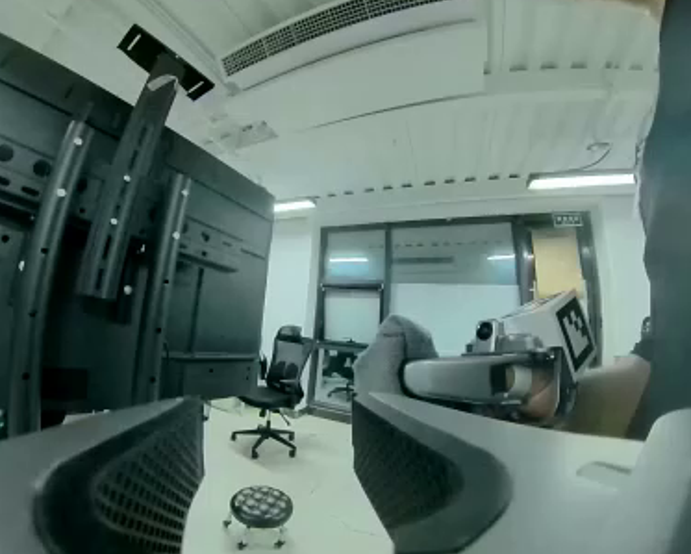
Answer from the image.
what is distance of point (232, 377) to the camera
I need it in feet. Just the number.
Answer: 2.4
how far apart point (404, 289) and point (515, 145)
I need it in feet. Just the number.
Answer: 6.9
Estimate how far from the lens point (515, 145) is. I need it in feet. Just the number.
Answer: 8.2
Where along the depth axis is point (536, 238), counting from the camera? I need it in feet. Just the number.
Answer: 11.1
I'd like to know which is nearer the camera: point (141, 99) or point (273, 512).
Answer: point (141, 99)
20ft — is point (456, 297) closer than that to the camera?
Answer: Yes
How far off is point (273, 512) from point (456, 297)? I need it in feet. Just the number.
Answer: 10.2
